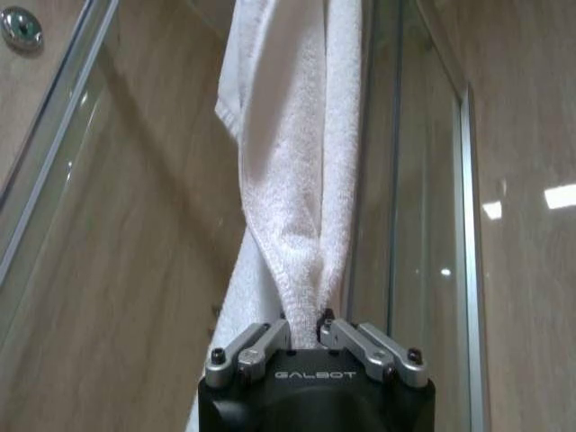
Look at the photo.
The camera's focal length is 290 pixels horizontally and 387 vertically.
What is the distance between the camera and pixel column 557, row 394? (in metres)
0.546 m

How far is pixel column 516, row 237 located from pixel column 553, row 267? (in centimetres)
8.3 cm

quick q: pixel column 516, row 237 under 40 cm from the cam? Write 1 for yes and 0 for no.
0

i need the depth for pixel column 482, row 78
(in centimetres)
89.6 cm

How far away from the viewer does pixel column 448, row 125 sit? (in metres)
0.855 m

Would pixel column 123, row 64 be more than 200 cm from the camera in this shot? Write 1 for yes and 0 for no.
0

